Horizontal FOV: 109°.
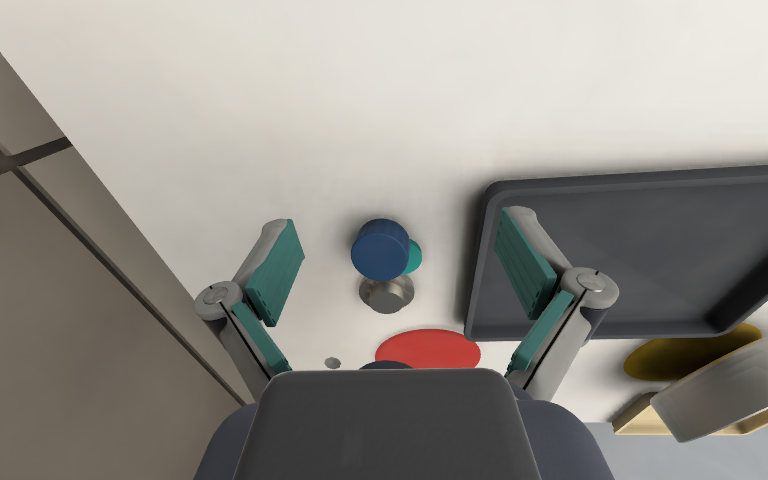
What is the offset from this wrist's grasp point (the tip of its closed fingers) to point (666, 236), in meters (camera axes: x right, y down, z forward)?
(0.177, 0.001, 0.043)

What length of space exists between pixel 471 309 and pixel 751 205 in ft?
0.569

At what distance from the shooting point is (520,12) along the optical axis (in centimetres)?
11.4

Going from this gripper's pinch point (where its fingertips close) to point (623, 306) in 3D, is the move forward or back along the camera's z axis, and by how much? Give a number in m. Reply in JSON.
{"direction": "forward", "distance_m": 0.087}

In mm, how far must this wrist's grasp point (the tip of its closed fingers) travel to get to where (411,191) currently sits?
42

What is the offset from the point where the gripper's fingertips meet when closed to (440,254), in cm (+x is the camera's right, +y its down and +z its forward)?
(3.5, 1.4, 6.2)

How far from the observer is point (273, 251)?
0.113m

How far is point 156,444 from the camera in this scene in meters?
0.444

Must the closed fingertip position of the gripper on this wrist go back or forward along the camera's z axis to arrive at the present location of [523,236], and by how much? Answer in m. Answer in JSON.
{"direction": "back", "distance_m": 0.028}

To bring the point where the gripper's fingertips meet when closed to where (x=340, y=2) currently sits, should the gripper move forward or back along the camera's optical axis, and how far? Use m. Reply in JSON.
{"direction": "back", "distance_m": 0.022}

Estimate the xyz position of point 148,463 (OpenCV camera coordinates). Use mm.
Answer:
(-365, 346, 429)

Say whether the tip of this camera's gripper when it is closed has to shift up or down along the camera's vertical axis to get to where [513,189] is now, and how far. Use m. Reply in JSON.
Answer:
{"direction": "up", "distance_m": 0.023}

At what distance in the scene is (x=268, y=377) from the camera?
7.6 centimetres

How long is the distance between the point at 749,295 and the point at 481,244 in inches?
8.21

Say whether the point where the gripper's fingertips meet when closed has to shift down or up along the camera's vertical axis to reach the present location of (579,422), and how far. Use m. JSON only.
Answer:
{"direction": "down", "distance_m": 0.035}

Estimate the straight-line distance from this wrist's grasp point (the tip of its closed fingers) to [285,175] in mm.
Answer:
77

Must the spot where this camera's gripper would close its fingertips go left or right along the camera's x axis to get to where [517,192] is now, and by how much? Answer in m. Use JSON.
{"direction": "right", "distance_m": 0.064}

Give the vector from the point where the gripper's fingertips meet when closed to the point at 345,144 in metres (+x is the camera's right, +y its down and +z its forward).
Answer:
(-0.027, -0.048, 0.014)

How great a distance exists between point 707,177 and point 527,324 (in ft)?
0.486

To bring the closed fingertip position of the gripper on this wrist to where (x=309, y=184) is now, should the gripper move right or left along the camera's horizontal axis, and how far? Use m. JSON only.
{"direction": "left", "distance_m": 0.050}
